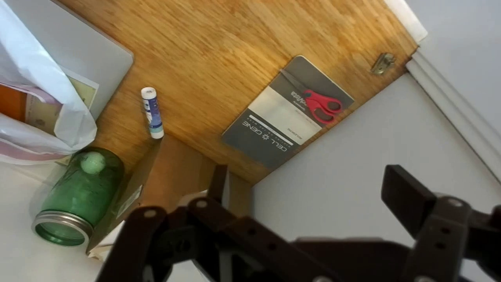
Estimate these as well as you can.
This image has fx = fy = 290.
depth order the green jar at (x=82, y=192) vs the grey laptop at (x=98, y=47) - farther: the green jar
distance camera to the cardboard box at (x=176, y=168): 48.8 centimeters
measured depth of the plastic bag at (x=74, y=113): 45.0 centimeters
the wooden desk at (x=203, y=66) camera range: 44.8 centimeters
